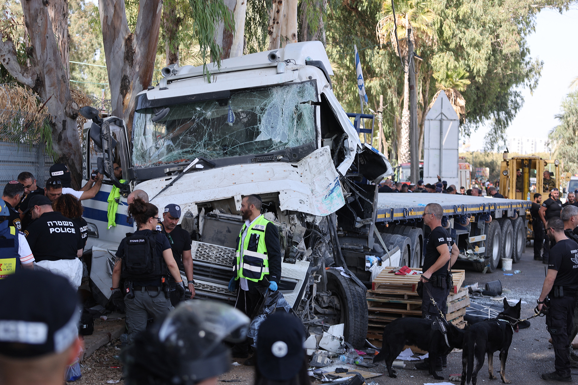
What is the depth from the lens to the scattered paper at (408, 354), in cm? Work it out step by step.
Edge pixels: (397, 355), (421, 358)
Real size across the view ~ 29.5 cm
Size in the image = sqrt((421 - 397)**2 + (358 - 355)**2) = 24 px
Focal length ~ 530 px
Distance from the camera = focal length * real size / size in the image = 530 * 29.5 / 24 = 651.5 cm
